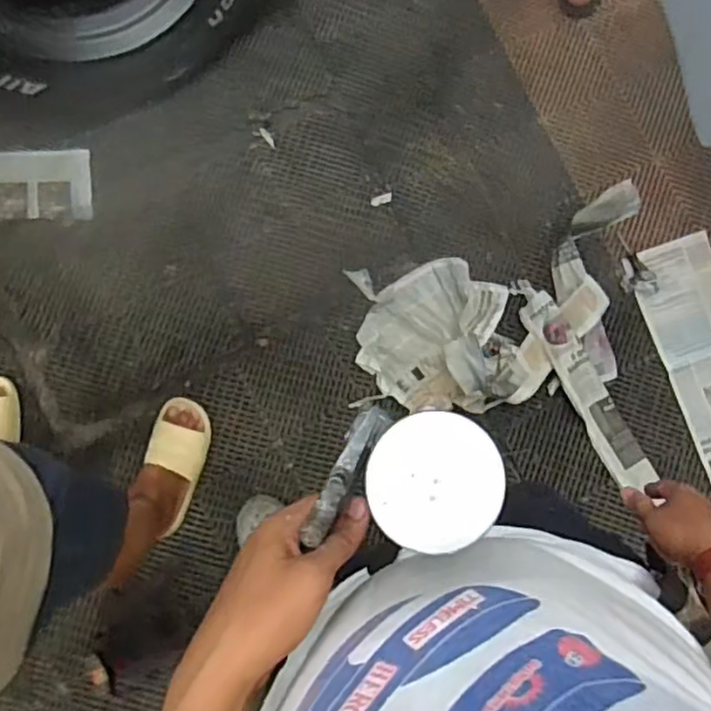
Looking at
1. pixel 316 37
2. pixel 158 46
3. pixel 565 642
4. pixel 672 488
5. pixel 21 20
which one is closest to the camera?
pixel 565 642

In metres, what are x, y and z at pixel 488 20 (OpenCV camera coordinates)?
(0.321, -0.809, 1.522)

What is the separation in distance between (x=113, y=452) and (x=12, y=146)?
2.319 ft

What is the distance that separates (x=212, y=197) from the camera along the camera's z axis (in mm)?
1521

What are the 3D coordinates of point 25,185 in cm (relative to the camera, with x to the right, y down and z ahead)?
(-73.2, -38.7, 156.8)

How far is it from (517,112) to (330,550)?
1.32 meters

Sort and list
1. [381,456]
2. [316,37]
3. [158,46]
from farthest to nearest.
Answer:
[316,37], [158,46], [381,456]

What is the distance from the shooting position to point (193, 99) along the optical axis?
4.996ft

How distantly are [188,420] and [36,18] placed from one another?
81.4cm

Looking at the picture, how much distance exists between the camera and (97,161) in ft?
5.09

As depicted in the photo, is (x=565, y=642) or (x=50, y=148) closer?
(x=565, y=642)

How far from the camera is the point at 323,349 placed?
4.913ft

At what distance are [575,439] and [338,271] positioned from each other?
639 millimetres

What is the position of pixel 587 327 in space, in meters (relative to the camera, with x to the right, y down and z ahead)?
(0.501, -0.060, 1.378)

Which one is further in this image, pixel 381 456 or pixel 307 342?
pixel 307 342

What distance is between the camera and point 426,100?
1.55m

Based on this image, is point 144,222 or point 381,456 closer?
point 381,456

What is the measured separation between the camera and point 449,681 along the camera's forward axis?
320 millimetres

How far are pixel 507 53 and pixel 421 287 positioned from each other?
0.61 metres

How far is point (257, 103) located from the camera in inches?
61.17

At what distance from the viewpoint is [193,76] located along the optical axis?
150.9 centimetres

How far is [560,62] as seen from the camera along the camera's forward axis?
1.49 meters

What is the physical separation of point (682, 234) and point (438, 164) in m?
0.59
